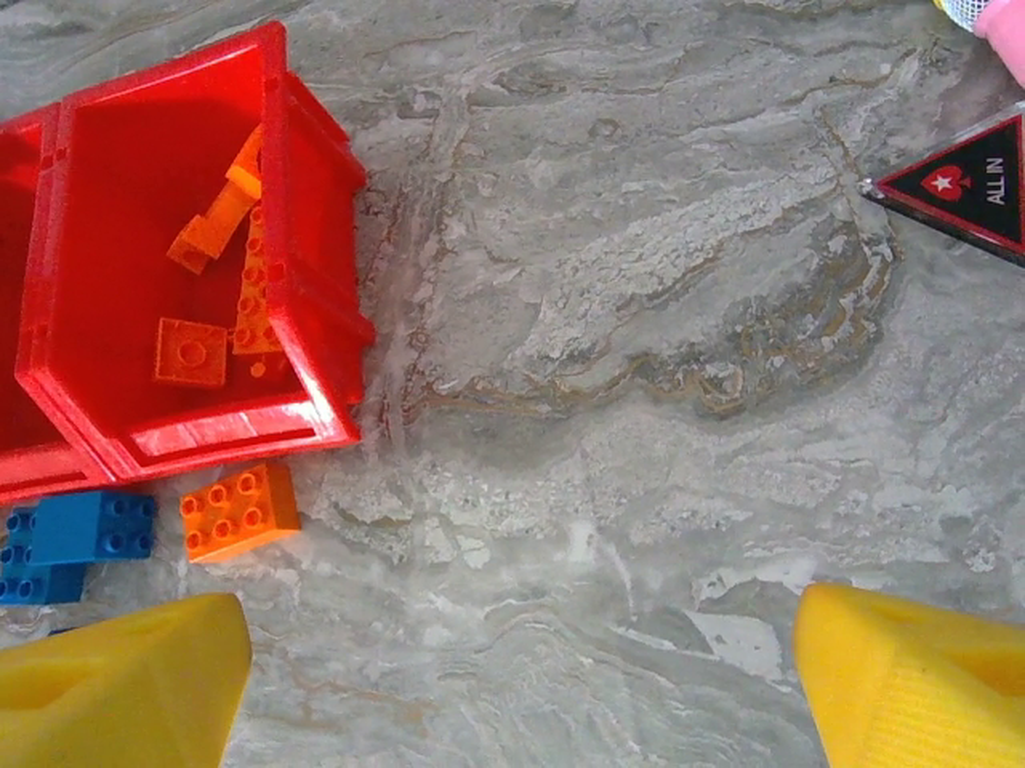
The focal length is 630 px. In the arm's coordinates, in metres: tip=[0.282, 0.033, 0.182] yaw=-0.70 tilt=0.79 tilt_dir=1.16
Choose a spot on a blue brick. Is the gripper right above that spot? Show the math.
Blue brick: at (98, 527)
Going straight down, the gripper lands at: (638, 596)
Error right in the picture ~ -0.241 m
Error up in the picture ~ 0.034 m
Picture right, in the arm's axes = (cos(yaw), sin(yaw)) = (cos(-0.70), sin(-0.70)) = (0.765, -0.644)
Picture up, in the arm's axes = (-sin(yaw), cos(yaw)) = (0.644, 0.765)
Move = error right * picture right + error up * picture up = -0.241 * (0.765, -0.644) + 0.034 * (0.644, 0.765) = (-0.162, 0.181) m
New position = tip + move = (0.282, 0.033) + (-0.162, 0.181) = (0.120, 0.214) m
Length of the move = sqrt((-0.162)**2 + 0.181**2) = 0.243 m
Lined up (within 0.02 m)? 0.243 >= 0.02, so no
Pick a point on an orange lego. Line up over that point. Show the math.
Orange lego: at (247, 511)
Going straight down, the gripper lands at: (638, 596)
Error right in the picture ~ -0.166 m
Error up in the picture ~ 0.038 m
Picture right, in the arm's axes = (cos(yaw), sin(yaw)) = (cos(-0.70), sin(-0.70)) = (0.765, -0.644)
Picture up, in the arm's axes = (-sin(yaw), cos(yaw)) = (0.644, 0.765)
Move = error right * picture right + error up * picture up = -0.166 * (0.765, -0.644) + 0.038 * (0.644, 0.765) = (-0.103, 0.136) m
New position = tip + move = (0.282, 0.033) + (-0.103, 0.136) = (0.179, 0.169) m
Length of the move = sqrt((-0.103)**2 + 0.136**2) = 0.171 m
Already lined up (within 0.02 m)? 0.171 >= 0.02, so no
